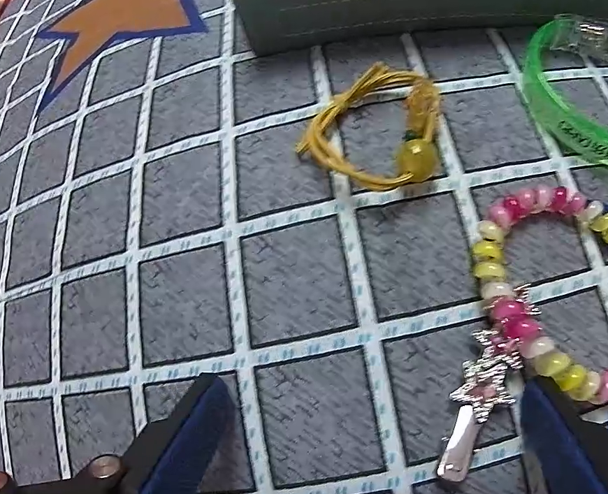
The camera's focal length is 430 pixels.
Tell me which of the spot at (289, 28) and the spot at (277, 308) sits nearer to the lens.
A. the spot at (289, 28)
B. the spot at (277, 308)
B. the spot at (277, 308)
How far does the spot at (186, 352) lie from the point of view of this shot?
A. 1.6 centimeters
B. 6.5 centimeters
C. 3.2 centimeters
D. 13.1 centimeters
D. 13.1 centimeters
What's the length of the vector from the spot at (107, 148) to the spot at (289, 28)?
A. 4.7 centimeters
B. 9.1 centimeters
B. 9.1 centimeters
So how far away from us is the spot at (12, 329) in this picture?
A. 6.9 centimeters
B. 15.0 centimeters
B. 15.0 centimeters
